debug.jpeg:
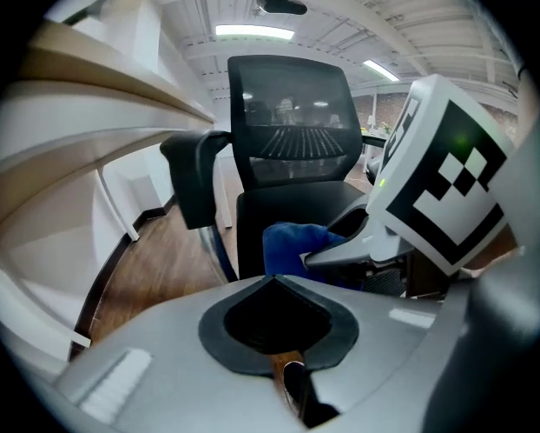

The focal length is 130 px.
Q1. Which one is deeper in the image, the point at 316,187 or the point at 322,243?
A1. The point at 316,187 is farther.

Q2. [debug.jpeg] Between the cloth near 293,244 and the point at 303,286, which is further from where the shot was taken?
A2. The cloth near 293,244 lies farther out.

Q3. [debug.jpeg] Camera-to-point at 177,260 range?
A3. About 73.8 cm.

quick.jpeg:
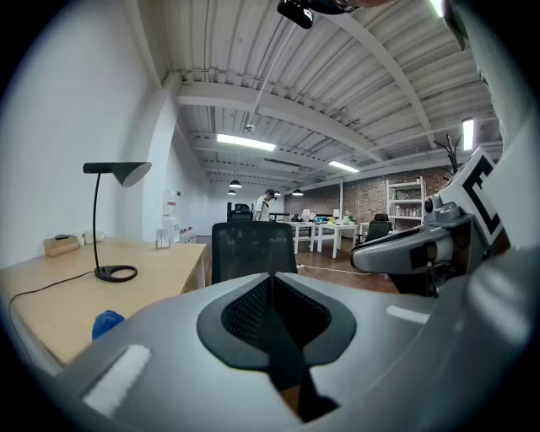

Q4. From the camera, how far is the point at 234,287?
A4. It's 7.9 cm away.

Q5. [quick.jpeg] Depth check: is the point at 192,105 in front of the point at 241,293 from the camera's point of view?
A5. no

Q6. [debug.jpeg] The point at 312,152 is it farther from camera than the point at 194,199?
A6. yes

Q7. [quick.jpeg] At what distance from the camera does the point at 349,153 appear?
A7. Somewhere near 338.4 cm.

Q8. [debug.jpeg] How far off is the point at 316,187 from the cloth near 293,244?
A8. They're about 39.8 cm apart.

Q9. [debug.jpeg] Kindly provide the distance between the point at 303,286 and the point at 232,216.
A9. Around 113.0 cm, point to point.

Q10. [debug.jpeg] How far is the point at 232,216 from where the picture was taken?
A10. About 115.5 cm.

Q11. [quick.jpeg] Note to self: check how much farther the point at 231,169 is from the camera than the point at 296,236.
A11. 147.5 cm.

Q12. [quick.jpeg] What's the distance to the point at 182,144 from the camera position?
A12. Estimated at 233.9 cm.

